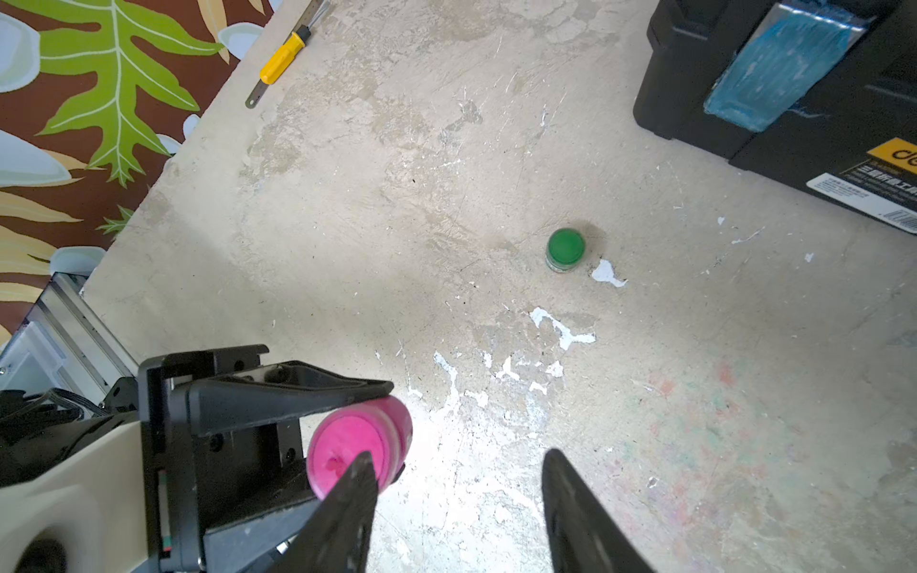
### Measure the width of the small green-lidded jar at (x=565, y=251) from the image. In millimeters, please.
33 millimeters.

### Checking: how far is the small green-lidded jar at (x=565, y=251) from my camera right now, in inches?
11.2 inches.

